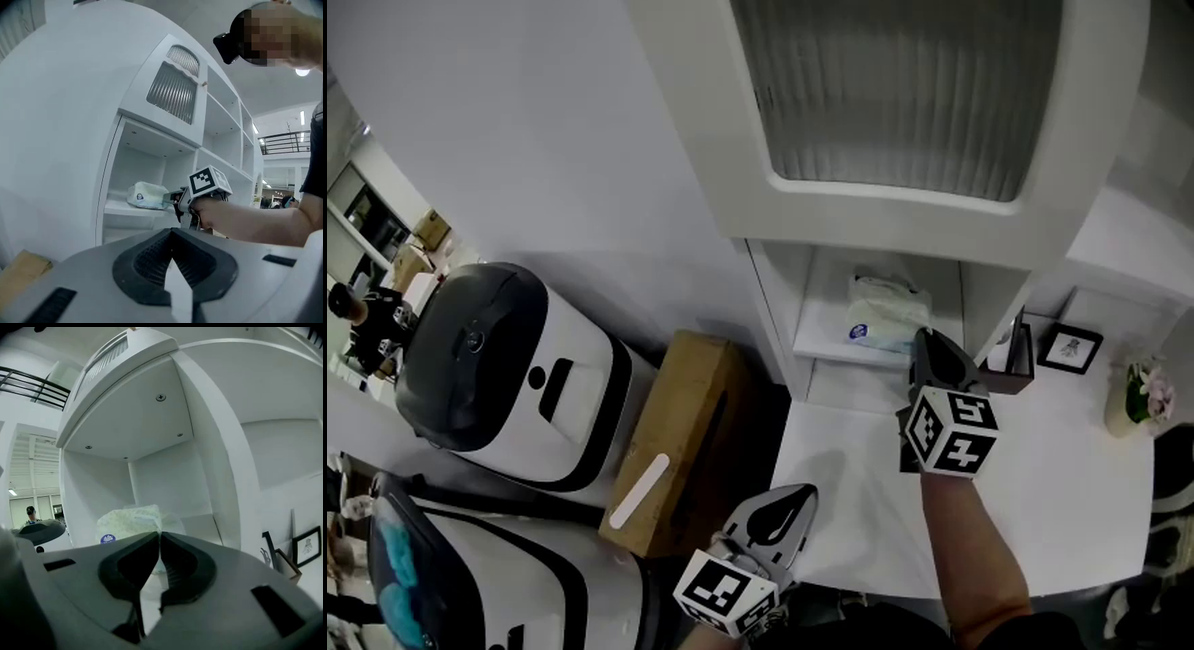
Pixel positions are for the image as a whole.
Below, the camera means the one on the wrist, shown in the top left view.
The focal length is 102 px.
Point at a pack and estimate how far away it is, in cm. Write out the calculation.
Position in the image: (147, 195)
Edge pixels: (145, 207), (150, 183)
Size in pixels = √((150 - 145)² + (207 - 183)²) = 25 px
Actual size ≈ 7.5 cm
Depth = focal length × actual size / size in pixels = 102 × 7.5 / 25 = 30.6 cm
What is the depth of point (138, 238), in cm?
8.2
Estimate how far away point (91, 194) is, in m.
0.211
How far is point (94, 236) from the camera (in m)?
0.209
